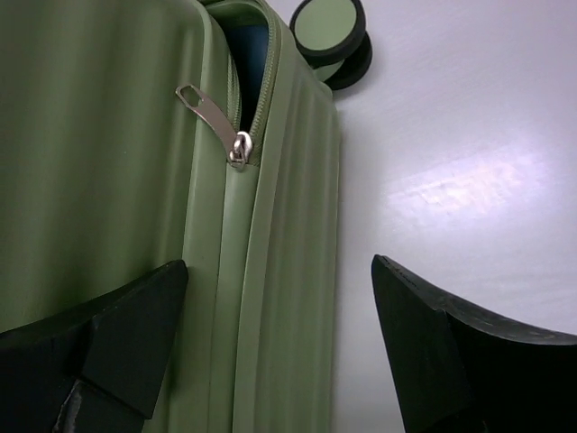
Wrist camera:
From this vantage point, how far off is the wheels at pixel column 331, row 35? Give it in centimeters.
About 25.0 cm
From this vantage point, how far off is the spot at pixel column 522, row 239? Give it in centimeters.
About 22.1 cm
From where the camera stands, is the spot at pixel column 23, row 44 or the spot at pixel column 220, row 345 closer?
The spot at pixel column 23, row 44
